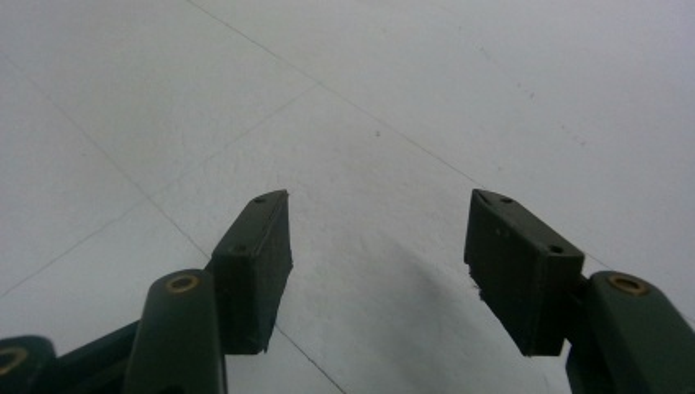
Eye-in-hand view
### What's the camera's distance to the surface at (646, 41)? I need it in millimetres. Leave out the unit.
220

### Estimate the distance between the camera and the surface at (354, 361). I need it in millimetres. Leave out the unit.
107

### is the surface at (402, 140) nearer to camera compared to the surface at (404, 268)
No

